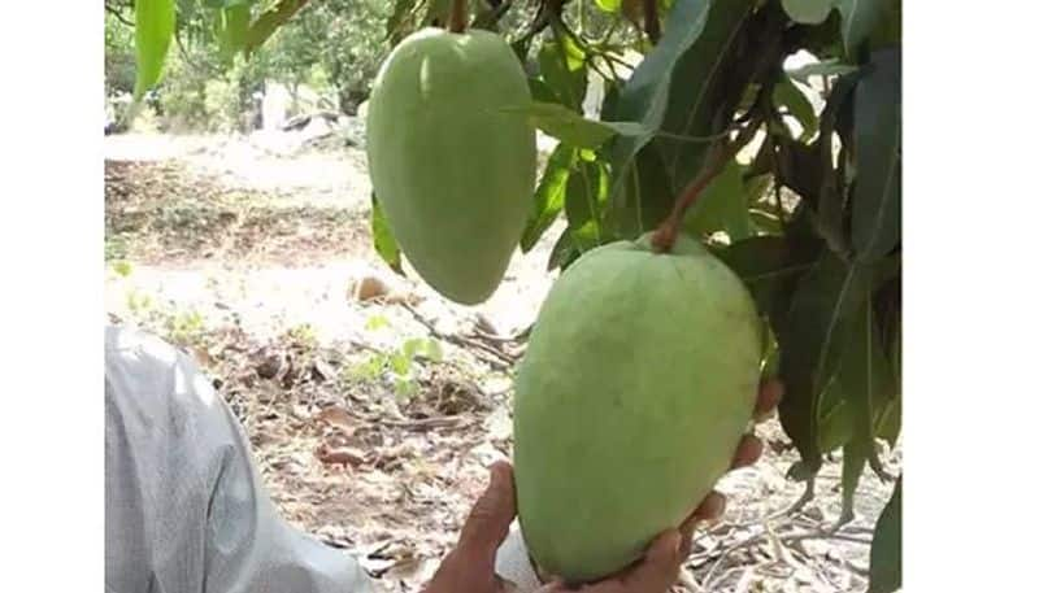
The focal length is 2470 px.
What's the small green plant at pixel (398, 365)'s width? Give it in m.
0.18 m
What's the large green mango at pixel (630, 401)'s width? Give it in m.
0.13 m
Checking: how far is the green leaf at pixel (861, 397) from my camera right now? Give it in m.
1.49 m
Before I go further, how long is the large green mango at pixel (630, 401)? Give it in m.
0.20 m
